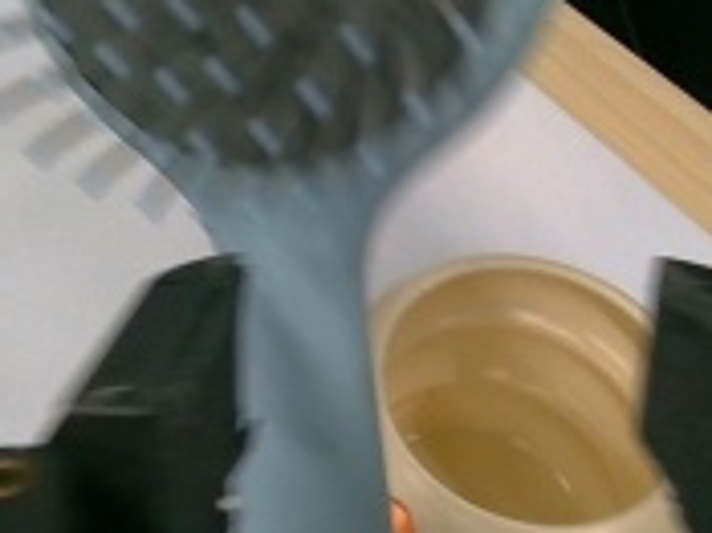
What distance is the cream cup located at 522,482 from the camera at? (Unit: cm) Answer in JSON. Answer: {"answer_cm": 27.0}
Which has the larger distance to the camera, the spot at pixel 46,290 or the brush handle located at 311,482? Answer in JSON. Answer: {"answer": "spot at pixel 46,290"}
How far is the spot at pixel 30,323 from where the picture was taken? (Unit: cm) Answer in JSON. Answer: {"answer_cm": 34.5}
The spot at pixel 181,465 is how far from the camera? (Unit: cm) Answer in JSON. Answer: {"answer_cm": 7.2}
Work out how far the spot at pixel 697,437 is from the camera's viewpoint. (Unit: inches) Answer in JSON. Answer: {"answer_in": 3.4}
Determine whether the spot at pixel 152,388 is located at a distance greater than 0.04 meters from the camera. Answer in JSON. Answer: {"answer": true}
